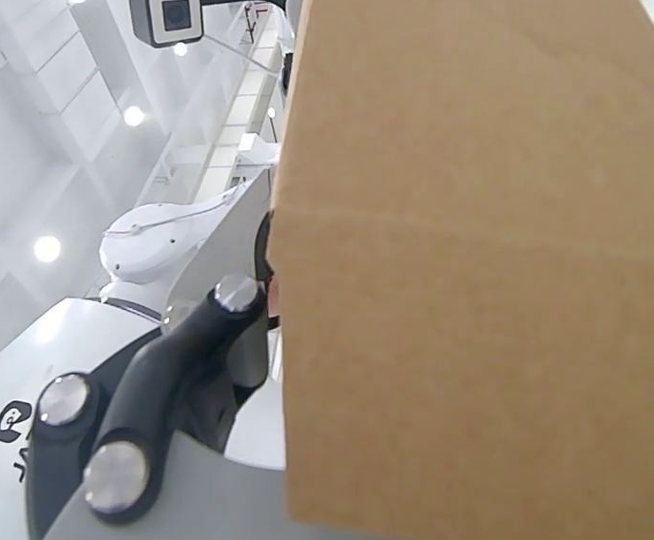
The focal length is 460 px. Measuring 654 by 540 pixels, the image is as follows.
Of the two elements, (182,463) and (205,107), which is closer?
(182,463)

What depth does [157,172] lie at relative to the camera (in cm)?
503.1

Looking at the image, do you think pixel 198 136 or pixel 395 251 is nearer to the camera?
pixel 395 251

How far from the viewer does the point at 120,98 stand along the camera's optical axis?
4594 millimetres

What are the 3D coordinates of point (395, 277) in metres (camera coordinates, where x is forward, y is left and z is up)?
(0.064, -0.009, -0.001)

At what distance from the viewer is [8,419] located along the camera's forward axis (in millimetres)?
381

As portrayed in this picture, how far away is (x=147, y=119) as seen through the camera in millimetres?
4788

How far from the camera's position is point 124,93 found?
4553 millimetres

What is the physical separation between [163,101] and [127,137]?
0.656 meters

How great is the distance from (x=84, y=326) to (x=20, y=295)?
4.139 m

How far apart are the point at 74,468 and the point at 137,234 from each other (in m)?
0.531

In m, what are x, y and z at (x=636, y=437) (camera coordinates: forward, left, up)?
(0.060, -0.038, -0.020)

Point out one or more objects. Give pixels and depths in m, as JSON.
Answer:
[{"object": "cardboard wall", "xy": [519, 252], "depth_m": 0.064}]

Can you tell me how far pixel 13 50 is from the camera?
3.476m

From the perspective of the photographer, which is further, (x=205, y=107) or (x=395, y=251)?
(x=205, y=107)

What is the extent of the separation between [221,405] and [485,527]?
0.046 m

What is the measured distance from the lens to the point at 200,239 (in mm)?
566

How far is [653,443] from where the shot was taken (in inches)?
2.35
